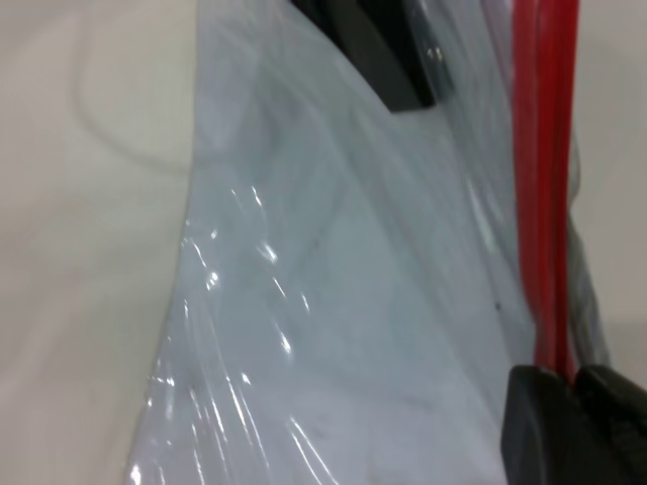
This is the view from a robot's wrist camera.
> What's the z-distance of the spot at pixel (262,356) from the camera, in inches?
Around 10.5 inches.
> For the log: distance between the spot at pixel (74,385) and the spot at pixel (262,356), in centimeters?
Around 9.3 centimeters.
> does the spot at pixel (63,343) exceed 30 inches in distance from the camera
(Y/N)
N.
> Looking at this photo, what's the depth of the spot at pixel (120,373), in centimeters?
Around 28.3 centimeters.
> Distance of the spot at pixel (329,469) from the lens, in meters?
Around 0.247 meters.
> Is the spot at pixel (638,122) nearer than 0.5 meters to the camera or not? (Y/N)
Y.
